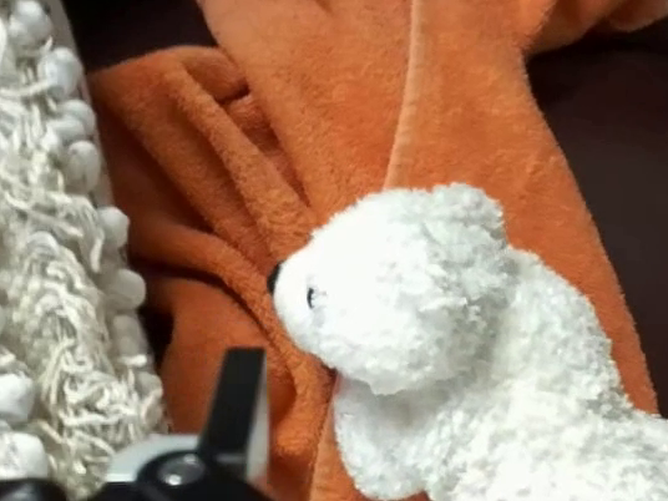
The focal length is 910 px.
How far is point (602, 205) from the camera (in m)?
0.382
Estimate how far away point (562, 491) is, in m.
0.267
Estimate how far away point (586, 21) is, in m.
0.466
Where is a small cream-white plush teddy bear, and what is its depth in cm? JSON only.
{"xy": [490, 421], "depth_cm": 27.4}
